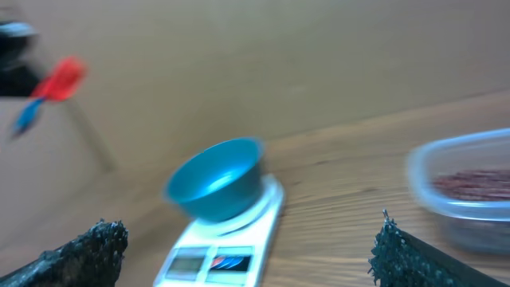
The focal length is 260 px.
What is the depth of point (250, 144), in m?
0.443
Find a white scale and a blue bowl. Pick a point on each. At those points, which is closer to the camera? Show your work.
White scale: at (217, 256), depth ≈ 35.0 cm
Blue bowl: at (215, 175), depth ≈ 48.9 cm
Comparison: 35.0 < 48.9
Closer to the camera: white scale
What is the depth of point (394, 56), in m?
0.506
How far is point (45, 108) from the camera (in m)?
0.856
